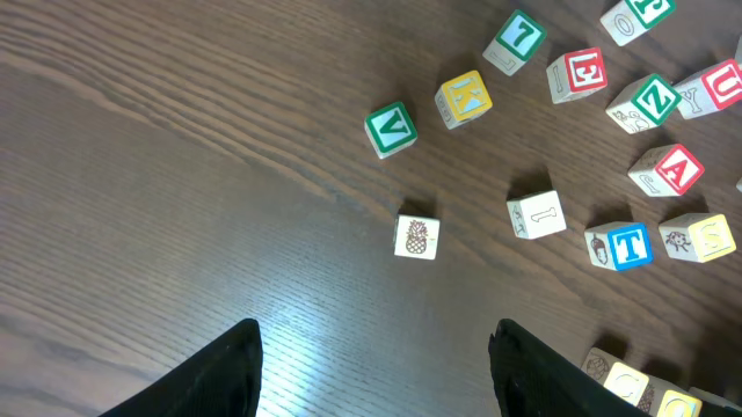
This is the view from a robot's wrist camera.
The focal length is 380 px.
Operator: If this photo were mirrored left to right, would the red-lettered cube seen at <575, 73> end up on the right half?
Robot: No.
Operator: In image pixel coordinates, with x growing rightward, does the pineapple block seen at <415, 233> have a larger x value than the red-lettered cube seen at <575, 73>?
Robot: No.
